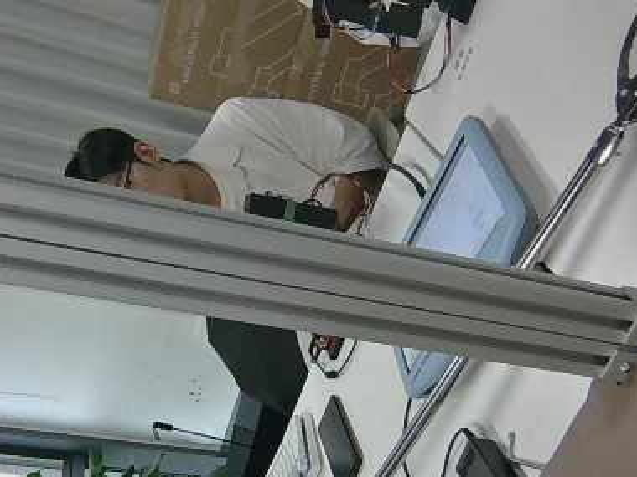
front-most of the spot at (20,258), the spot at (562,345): the spot at (20,258)
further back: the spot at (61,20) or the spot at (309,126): the spot at (61,20)
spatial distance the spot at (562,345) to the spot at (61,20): 2.95 m
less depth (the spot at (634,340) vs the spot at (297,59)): the spot at (634,340)
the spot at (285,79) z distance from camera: 2.88 m
